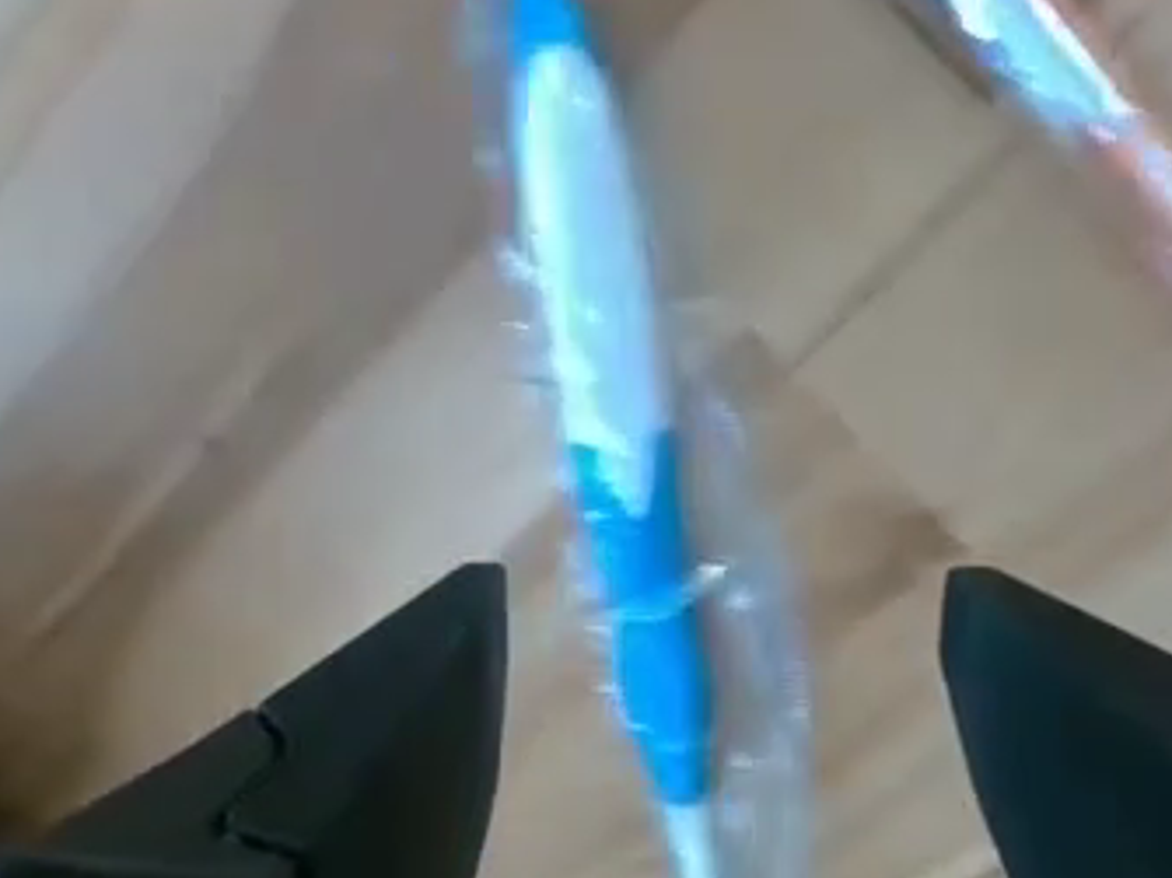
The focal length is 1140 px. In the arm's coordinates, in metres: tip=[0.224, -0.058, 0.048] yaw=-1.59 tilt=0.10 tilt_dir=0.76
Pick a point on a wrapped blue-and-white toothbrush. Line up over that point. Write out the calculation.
Wrapped blue-and-white toothbrush: at (613, 452)
Spot straight below the gripper: (721, 477)
Gap right in the image ≈ -0.014 m
Gap up in the image ≈ 0.005 m
Image right, in the arm's axes = (cos(yaw), sin(yaw)) = (cos(-1.59), sin(-1.59)) = (-0.019, -1.000)
Image up, in the arm's axes = (-sin(yaw), cos(yaw)) = (1.000, -0.019)
Move = gap right * image right + gap up * image up = -0.014 * (-0.019, -1.000) + 0.005 * (1.000, -0.019) = (0.005, 0.014) m
Goal = tip + move = (0.224, -0.058) + (0.005, 0.014) = (0.229, -0.044) m
Length of the move = sqrt(0.005^2 + 0.014^2) = 0.015 m
Lined up before moving (within 0.02 m)? 0.015 < 0.02, so yes
